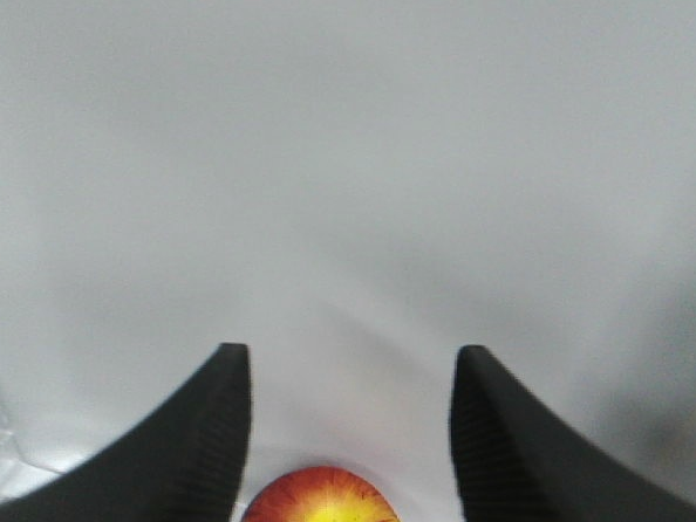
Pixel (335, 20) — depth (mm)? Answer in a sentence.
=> Pixel (335, 20) sits about 180 millimetres away.
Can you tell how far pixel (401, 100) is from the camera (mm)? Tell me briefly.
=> Estimated at 188 millimetres.
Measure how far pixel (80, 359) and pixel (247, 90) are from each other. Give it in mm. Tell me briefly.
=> Approximately 128 millimetres.
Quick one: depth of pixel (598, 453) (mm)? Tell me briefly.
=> 81 millimetres or so.
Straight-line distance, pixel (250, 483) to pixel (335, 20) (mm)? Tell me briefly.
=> About 191 millimetres, straight-line.
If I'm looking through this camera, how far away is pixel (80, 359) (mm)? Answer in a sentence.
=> It's roughly 236 millimetres from the lens.
